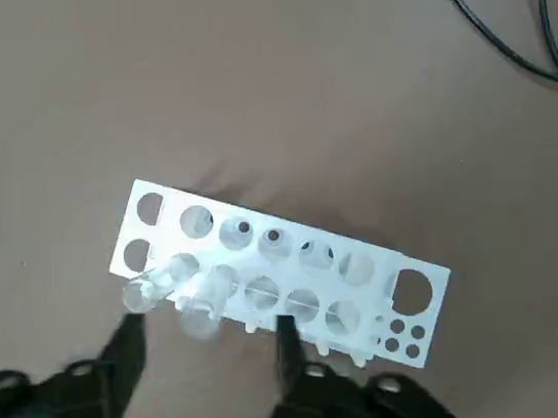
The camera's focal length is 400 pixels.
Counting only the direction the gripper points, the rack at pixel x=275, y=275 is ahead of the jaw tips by 11.3 cm.
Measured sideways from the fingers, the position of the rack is 3.6 cm to the right.
